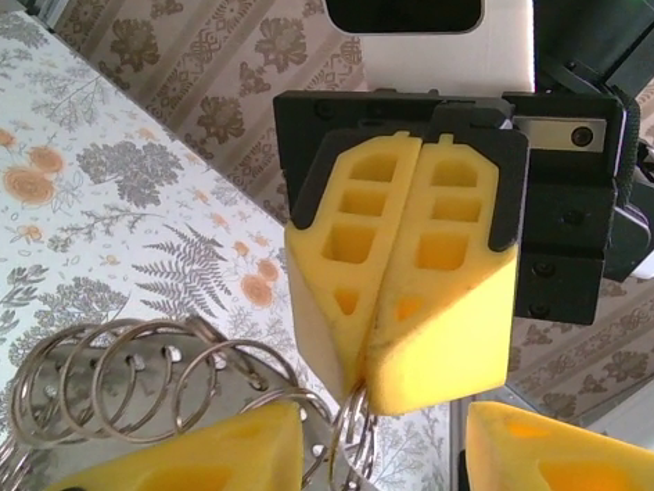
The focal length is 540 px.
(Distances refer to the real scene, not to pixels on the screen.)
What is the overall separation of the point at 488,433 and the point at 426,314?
26mm

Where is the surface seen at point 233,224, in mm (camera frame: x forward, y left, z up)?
(649, 109, 26)

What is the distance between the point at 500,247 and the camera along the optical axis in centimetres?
10.4

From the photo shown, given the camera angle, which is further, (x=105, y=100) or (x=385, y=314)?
(x=105, y=100)

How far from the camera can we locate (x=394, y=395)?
9.8 centimetres

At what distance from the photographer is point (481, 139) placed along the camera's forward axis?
0.128 metres

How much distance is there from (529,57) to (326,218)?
78 millimetres

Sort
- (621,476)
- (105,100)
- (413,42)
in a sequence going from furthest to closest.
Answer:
(105,100) → (413,42) → (621,476)

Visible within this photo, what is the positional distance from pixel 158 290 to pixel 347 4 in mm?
423

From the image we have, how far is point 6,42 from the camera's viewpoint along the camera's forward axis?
586mm

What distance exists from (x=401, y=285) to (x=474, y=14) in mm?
73

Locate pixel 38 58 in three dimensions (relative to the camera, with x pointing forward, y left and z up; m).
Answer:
(0.601, 0.310, 0.201)

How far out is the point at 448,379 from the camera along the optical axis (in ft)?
0.342

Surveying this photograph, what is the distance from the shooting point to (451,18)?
0.132m

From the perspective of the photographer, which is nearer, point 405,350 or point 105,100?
point 405,350

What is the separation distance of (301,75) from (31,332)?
1.414ft

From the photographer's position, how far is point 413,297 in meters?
0.101

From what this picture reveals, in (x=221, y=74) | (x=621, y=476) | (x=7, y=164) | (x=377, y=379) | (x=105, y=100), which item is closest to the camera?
(x=621, y=476)

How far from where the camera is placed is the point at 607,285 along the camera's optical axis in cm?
75.0

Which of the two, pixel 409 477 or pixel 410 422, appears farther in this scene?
pixel 410 422

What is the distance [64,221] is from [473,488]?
0.481m

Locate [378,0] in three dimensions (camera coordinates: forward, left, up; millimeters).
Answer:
(134, -13, 62)

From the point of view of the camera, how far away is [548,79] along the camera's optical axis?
0.199m
